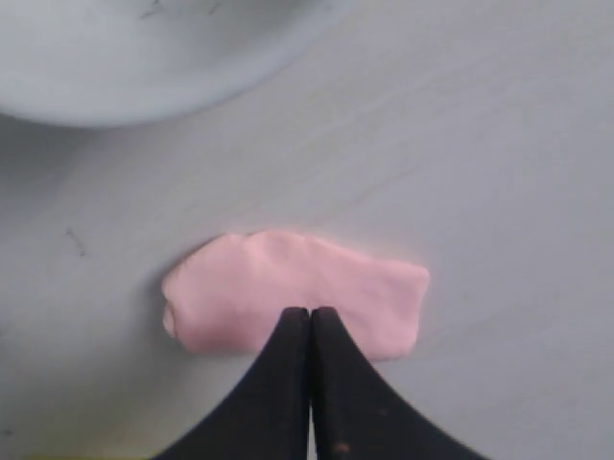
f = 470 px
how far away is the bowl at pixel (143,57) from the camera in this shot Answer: It's 10.9 cm away.
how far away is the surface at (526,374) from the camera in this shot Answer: It's 16.1 cm away.
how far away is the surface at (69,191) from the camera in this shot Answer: It's 15.3 cm away.
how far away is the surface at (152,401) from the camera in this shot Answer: It's 17.4 cm away.
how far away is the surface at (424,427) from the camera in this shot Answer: It's 6.9 cm away.
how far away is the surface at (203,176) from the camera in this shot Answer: It's 14.9 cm away.
